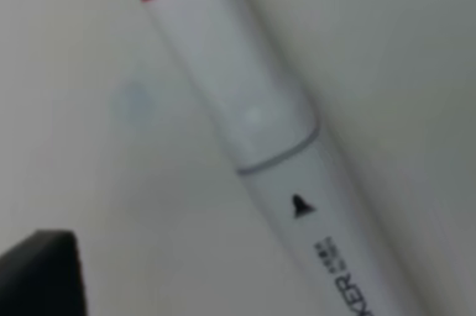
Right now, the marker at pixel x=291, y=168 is 0.028 meters from the gripper tips.
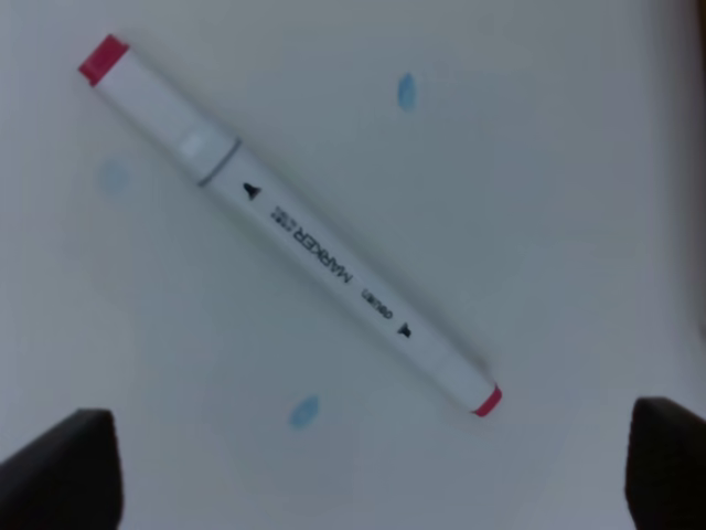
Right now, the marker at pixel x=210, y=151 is 0.094 meters from the gripper tips.
